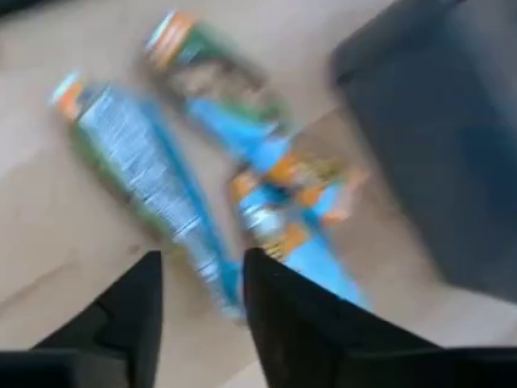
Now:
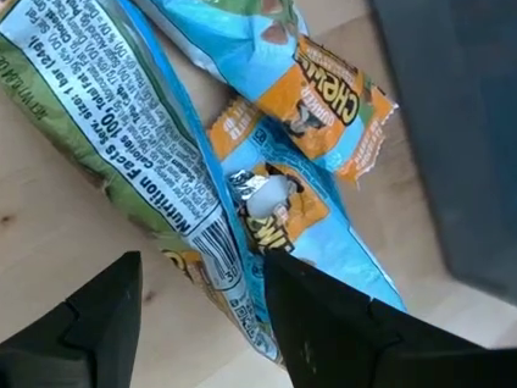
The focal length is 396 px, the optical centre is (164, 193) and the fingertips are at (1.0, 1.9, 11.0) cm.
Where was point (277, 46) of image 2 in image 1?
[277, 140]
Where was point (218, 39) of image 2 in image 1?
[238, 136]
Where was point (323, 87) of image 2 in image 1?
[307, 166]
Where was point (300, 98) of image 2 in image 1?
[293, 170]
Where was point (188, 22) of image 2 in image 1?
[218, 127]
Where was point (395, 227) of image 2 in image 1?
[390, 247]
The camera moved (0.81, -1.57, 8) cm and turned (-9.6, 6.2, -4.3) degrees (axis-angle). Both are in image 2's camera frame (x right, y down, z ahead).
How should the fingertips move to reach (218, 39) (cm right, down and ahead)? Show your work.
Match in image 1: (238, 136)
Lens distortion: small
Without the rotation = (238, 136) rotated by (9.6, -6.2, 4.3) degrees = (203, 72)
Parallax in y = 72 - 39 = 33 px
Pixels from centre = 72 - 193 = -121 px
Depth = (focal length · move down - pixels from centre · move ahead) / parallax = (396 · (-1.57) - (-121) · 8) / 33 = (-621.72 - (-968)) / 33 = 346.28 / 33 = 10.5 cm
Right of the camera = (x - centre x) · depth / focal length = (218 - 164) · 10.5 / 396 = 1.4 cm
Down from the camera = (y - centre y) · depth / focal length = (39 - 193) · 10.5 / 396 = -4.1 cm
From the fingertips = (right, down, depth) - fingertips = (1.4, -4.1, 10.5) - (1.0, 1.9, 11.0) = (0.4, -6.0, -0.5) cm
Would closing now pinch that exact spot? no
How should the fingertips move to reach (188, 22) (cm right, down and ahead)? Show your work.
Match in image 1: (218, 127)
Lens distortion: small
Without the rotation = (218, 127) rotated by (9.6, -6.2, 4.3) degrees = (184, 60)
Parallax in y = 60 - 22 = 38 px
Pixels from centre = 60 - 193 = -133 px
Depth = (focal length · move down - pixels from centre · move ahead) / parallax = (396 · (-1.57) - (-133) · 8) / 38 = (-621.72 - (-1064)) / 38 = 442.28 / 38 = 11.6 cm
Right of the camera = (x - centre x) · depth / focal length = (188 - 164) · 11.6 / 396 = 0.7 cm
Down from the camera = (y - centre y) · depth / focal length = (22 - 193) · 11.6 / 396 = -5.0 cm
From the fingertips = (right, down, depth) - fingertips = (0.7, -5.0, 11.6) - (1.0, 1.9, 11.0) = (-0.3, -6.9, 0.6) cm
Would closing now pinch that exact spot? no
